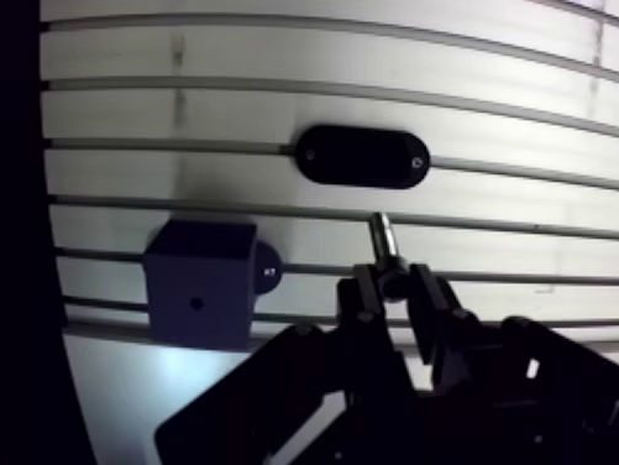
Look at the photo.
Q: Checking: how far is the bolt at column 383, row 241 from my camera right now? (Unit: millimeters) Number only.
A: 193
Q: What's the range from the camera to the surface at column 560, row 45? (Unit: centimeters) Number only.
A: 33.3
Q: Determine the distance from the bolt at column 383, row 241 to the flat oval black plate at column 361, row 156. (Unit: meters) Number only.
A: 0.176
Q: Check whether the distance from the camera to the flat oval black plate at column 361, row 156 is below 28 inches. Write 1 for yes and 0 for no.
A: 1
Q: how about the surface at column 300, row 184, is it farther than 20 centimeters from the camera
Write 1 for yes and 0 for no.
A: 1
